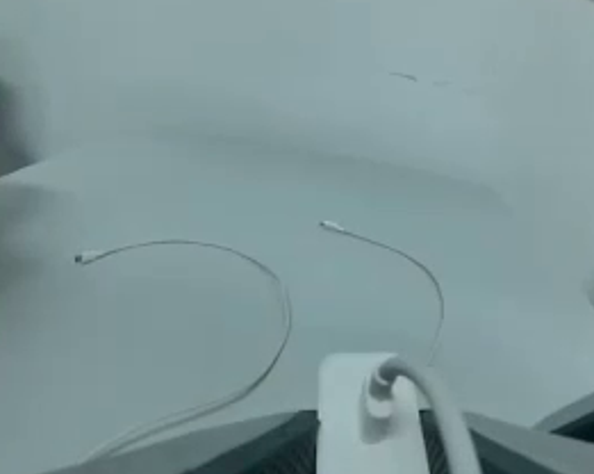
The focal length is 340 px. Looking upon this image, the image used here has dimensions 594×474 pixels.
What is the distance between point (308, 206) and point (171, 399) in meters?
0.390

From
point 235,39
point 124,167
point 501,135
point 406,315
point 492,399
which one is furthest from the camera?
point 235,39

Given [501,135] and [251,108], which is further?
[251,108]

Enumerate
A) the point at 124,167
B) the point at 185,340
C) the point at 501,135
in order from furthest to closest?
the point at 501,135, the point at 124,167, the point at 185,340

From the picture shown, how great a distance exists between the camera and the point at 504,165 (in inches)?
33.88

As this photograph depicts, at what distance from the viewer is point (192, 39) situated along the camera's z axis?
39.10 inches

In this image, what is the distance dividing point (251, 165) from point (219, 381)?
565 mm

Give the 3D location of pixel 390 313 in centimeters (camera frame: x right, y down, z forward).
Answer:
(9.4, 7.8, 33.5)

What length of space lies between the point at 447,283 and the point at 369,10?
2.598 ft

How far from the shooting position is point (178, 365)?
10.26 inches

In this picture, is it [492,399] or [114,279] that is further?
[114,279]

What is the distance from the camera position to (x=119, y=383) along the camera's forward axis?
0.238m

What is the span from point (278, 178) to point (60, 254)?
40.6cm

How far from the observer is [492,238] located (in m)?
0.527

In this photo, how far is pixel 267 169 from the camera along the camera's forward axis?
727mm

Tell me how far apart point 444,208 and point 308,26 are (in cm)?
64.3

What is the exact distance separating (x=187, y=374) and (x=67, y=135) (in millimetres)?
1438

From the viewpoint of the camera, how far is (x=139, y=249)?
1.339ft

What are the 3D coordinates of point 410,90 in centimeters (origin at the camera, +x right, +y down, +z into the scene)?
(30.0, -40.9, 86.7)

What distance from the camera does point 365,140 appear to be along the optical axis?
0.960m

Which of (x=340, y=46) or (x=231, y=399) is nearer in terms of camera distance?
(x=231, y=399)

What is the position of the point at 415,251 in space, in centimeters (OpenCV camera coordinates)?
(16.5, 2.0, 45.9)

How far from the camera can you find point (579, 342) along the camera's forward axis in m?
0.291
